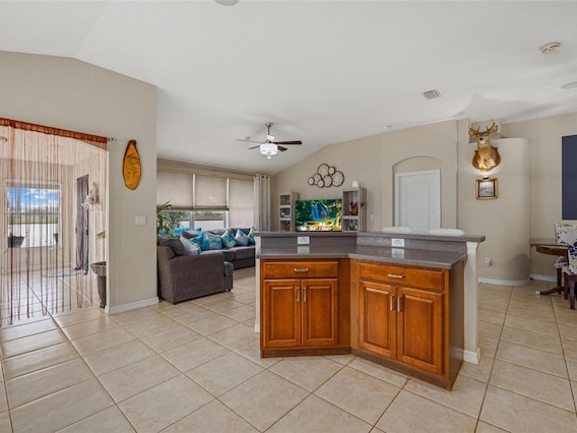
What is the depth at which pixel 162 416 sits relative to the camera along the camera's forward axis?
1.71m

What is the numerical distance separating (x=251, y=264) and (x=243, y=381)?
4.38m

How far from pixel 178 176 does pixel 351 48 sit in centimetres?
513

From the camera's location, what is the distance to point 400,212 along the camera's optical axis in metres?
5.77

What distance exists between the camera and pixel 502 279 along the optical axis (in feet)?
15.1

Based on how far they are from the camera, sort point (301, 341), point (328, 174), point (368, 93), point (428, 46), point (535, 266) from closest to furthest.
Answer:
point (301, 341)
point (428, 46)
point (368, 93)
point (535, 266)
point (328, 174)

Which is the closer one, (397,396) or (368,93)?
(397,396)

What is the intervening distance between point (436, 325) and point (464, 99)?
12.2 ft

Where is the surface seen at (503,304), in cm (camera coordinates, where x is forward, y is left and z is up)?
(362, -291, -119)

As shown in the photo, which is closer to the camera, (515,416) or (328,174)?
(515,416)

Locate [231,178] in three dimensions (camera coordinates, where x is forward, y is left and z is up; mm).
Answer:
(7653, 1569, 1052)

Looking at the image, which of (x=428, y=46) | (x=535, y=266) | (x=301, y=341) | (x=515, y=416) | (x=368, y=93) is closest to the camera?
(x=515, y=416)

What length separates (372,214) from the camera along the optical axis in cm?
632

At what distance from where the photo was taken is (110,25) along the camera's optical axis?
2.65 m

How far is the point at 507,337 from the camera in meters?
2.65

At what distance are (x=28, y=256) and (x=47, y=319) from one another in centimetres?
84

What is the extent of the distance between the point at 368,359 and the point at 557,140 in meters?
5.23

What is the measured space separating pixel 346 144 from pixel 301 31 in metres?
4.36

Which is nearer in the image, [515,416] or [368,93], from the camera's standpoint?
[515,416]

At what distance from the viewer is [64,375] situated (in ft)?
7.12

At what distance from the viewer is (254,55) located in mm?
3083

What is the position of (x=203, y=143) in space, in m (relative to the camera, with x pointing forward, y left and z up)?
(5.95, 1.80, 1.55)

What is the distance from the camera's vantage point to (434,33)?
2631 mm
